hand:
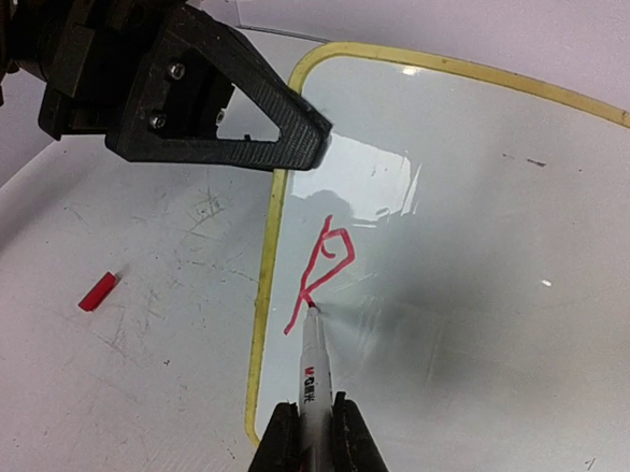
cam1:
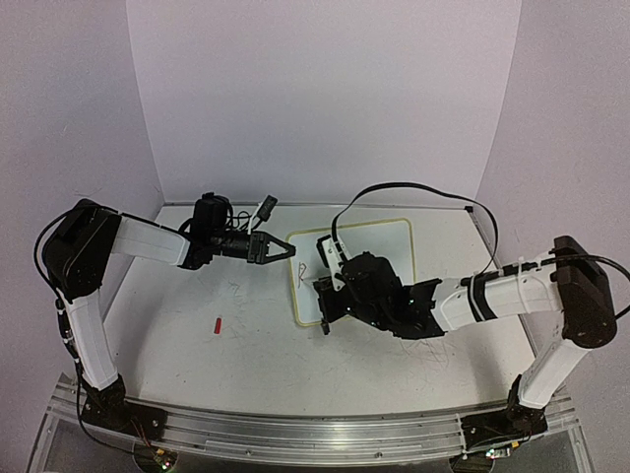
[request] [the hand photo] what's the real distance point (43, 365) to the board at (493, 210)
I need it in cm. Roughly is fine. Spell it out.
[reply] thirty-five centimetres
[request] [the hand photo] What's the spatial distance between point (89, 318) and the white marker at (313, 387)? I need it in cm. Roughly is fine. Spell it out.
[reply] twenty-seven centimetres
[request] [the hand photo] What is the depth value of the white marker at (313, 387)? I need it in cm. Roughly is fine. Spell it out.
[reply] ten centimetres
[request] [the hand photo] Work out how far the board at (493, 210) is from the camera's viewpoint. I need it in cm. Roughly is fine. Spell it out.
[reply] twelve centimetres
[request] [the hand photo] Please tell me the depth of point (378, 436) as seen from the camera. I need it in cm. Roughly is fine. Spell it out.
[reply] sixteen centimetres
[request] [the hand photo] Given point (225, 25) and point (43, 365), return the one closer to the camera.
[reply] point (225, 25)
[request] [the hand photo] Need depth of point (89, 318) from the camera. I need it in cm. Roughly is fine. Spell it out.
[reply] twenty-eight centimetres
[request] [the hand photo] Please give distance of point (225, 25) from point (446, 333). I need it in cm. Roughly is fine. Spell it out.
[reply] fifteen centimetres
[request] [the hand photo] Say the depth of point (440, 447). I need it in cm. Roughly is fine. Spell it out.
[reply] fifteen centimetres
